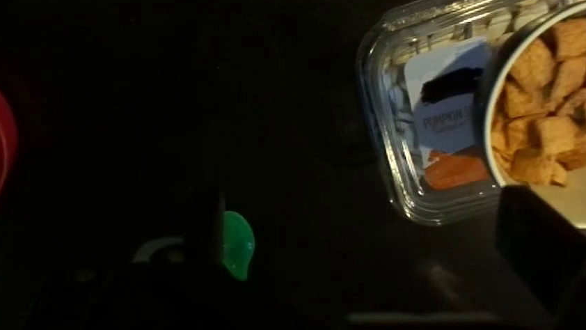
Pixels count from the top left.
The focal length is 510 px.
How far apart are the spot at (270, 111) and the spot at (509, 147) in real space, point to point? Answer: ~16.4 cm
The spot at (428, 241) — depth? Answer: ~42.5 cm
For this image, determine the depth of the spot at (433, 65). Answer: ~30.1 cm
